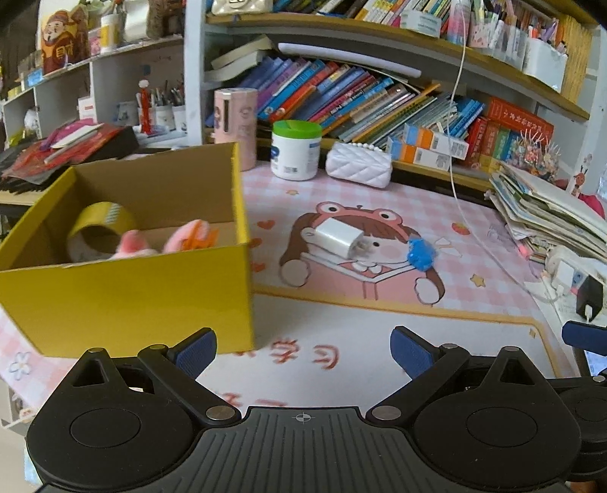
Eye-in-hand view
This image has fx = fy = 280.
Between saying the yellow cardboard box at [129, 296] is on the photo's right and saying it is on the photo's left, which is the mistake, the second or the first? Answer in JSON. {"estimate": "the first"}
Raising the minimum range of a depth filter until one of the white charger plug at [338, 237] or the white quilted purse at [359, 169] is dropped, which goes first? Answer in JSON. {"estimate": "the white charger plug"}
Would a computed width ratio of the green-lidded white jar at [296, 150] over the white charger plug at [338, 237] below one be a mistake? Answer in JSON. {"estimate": "yes"}
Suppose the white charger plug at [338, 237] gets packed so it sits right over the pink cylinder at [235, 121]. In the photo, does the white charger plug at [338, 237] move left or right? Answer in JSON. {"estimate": "left"}
